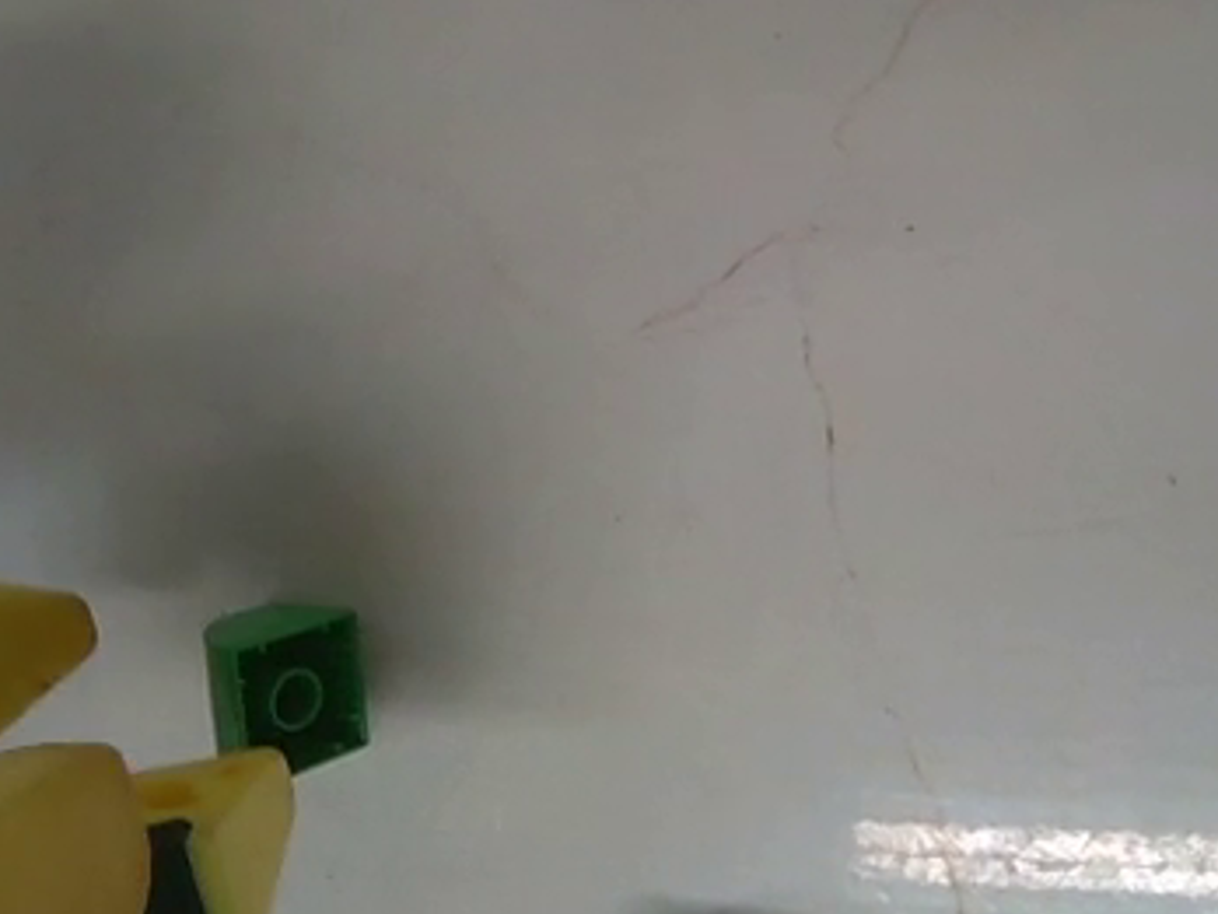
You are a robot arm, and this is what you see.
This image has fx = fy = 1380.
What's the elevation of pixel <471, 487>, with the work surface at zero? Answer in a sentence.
Pixel <471, 487> is 0.0 cm above the work surface.
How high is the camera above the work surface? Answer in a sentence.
The camera is 19.9 cm above the work surface.
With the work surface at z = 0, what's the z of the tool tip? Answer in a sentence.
The tool tip's height over the work surface is 12.2 cm.
